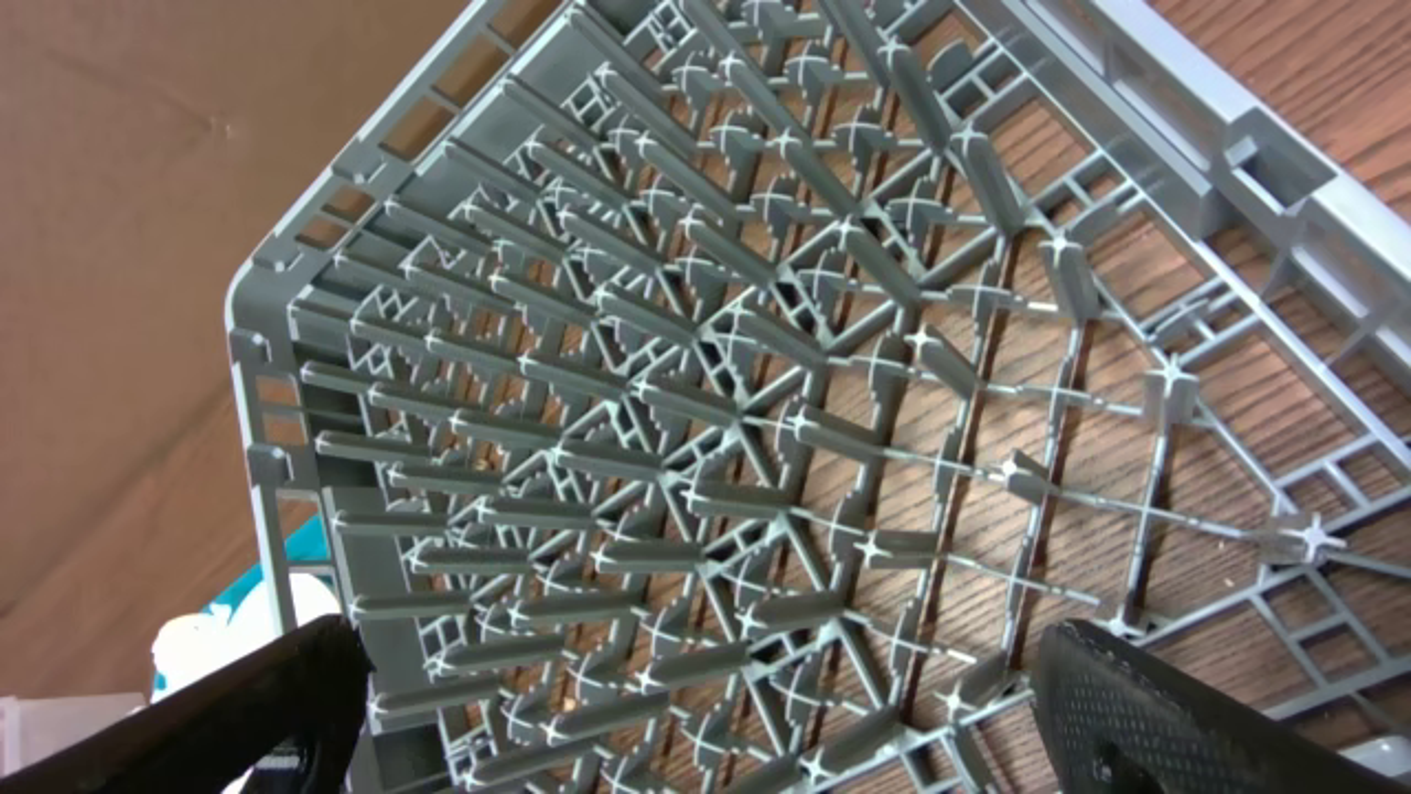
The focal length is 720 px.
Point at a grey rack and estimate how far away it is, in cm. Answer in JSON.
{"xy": [525, 290], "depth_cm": 41.8}
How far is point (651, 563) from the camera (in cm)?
32.0
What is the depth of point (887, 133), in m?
0.343
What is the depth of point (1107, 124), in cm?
26.5
